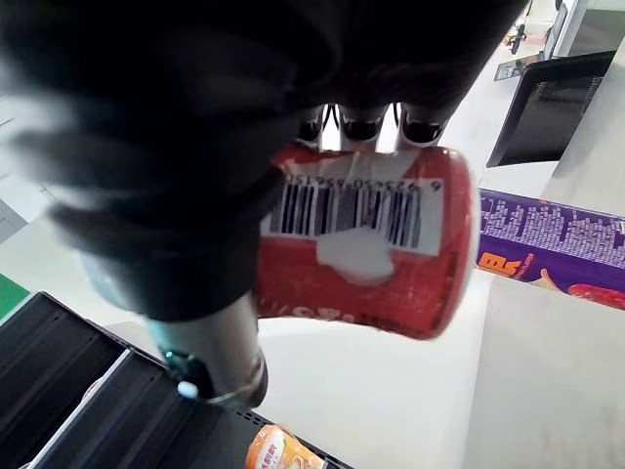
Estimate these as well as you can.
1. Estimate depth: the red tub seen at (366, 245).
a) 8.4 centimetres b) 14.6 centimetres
a) 8.4 centimetres
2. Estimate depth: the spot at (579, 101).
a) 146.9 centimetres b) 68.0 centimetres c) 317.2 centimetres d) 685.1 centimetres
b) 68.0 centimetres
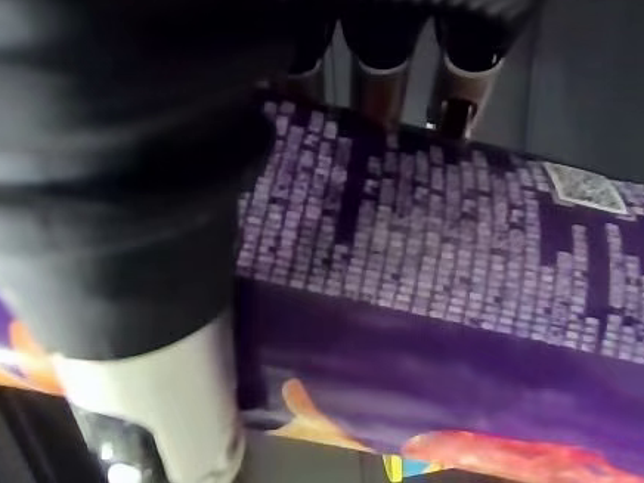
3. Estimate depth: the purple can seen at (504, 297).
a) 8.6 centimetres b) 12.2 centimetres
a) 8.6 centimetres
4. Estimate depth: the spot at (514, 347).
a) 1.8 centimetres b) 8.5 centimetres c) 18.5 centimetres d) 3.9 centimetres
b) 8.5 centimetres
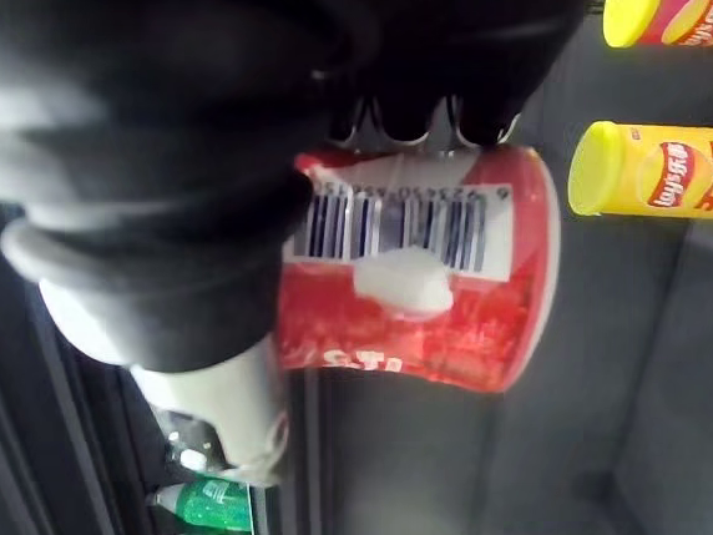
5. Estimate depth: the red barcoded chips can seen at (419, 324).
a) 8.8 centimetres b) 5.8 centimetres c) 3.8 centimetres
a) 8.8 centimetres
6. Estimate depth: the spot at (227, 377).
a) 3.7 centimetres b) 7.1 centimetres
b) 7.1 centimetres
